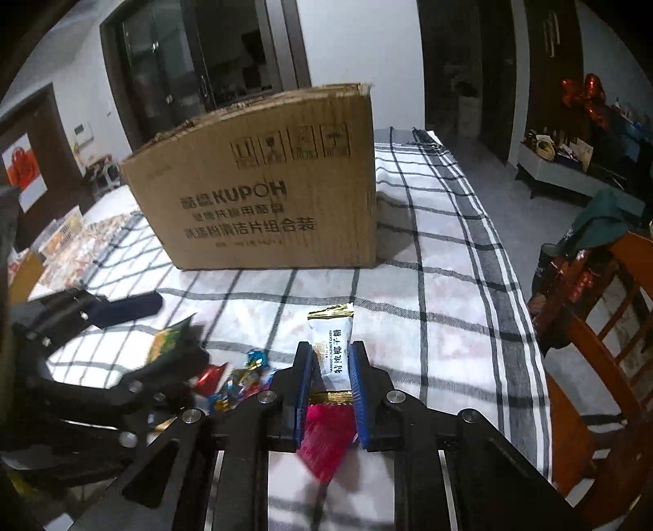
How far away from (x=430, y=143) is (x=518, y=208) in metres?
1.596

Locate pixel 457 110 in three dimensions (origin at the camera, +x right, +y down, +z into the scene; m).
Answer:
(1.647, -2.202, 2.391)

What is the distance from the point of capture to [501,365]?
0.484ft

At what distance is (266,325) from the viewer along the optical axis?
0.204 m

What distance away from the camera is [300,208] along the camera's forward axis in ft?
0.609

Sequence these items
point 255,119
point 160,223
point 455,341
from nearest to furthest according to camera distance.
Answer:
1. point 255,119
2. point 455,341
3. point 160,223

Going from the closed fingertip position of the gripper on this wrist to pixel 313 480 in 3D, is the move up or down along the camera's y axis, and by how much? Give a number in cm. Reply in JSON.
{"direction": "down", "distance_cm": 8.6}

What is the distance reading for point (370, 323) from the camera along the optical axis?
0.629ft

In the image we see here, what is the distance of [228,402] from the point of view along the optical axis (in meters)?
0.146

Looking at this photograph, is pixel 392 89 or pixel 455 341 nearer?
pixel 455 341

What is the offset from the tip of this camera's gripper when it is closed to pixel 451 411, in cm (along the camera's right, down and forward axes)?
(7.9, 4.9, 0.6)

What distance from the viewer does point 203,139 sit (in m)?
0.143

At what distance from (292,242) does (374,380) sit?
15.2cm

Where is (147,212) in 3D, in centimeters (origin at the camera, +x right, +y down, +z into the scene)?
(-18.6, -7.0, 20.0)

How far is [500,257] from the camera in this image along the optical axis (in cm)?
21.3

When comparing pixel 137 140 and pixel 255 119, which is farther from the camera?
pixel 137 140

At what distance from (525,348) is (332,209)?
18.8 centimetres

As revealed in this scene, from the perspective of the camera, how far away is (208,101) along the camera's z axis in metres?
1.195

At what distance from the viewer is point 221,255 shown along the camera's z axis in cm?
23.9

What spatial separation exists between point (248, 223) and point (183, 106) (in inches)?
72.30

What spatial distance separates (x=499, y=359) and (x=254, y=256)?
23.1 cm

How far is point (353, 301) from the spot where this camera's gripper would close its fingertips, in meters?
0.084

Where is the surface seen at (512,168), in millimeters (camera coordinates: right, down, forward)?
(1809, -1122, 1820)

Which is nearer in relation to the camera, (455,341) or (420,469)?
(420,469)

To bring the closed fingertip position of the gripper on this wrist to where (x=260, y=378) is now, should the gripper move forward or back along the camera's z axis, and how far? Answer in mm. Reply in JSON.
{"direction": "forward", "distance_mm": 38}

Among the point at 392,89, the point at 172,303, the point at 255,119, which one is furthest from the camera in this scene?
the point at 392,89

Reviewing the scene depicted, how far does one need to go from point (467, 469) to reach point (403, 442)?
2.1cm
